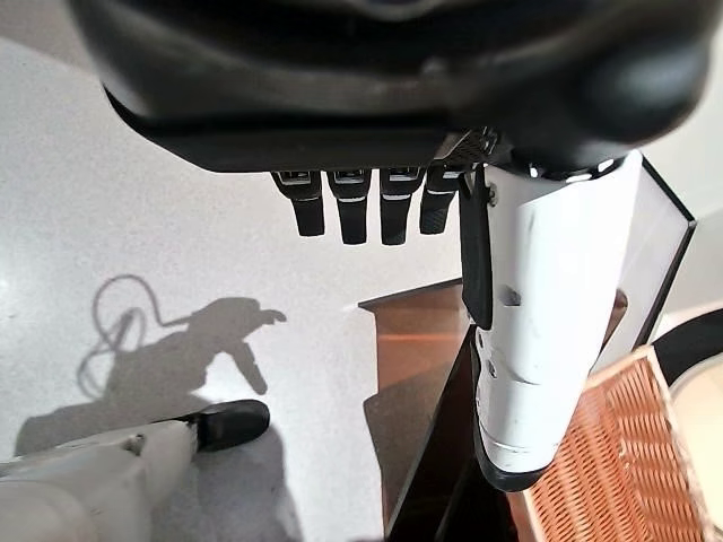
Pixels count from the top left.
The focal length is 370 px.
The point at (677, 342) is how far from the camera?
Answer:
53.5 centimeters
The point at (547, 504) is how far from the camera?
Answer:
37.0 centimeters
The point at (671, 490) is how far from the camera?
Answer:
40.0 centimeters
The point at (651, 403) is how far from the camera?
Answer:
40.4 centimeters
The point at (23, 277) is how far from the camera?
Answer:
51.7 centimeters
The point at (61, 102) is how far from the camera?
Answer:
60.2 centimeters
